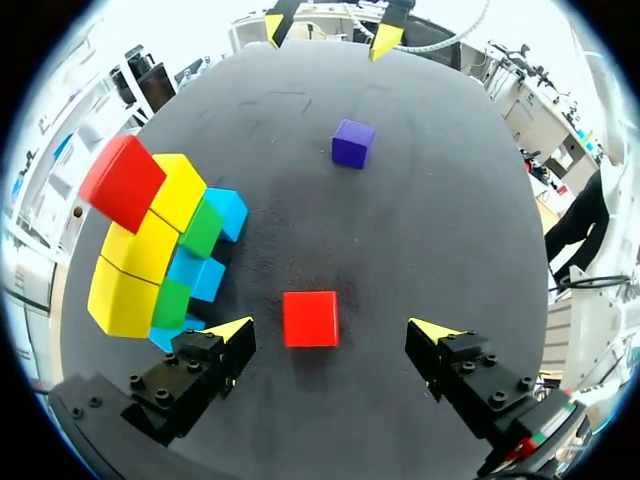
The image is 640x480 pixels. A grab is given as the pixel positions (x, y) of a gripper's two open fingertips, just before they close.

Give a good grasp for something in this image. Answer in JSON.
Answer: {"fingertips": [[326, 143], [380, 158]]}

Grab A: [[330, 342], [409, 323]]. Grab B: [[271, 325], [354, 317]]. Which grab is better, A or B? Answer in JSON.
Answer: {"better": "B", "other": "finger_hits_object"}

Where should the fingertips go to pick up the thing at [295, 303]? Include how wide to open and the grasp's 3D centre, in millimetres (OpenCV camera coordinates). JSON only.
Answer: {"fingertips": [[274, 319], [351, 318]], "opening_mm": 50, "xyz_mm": [-11, 49, 130]}

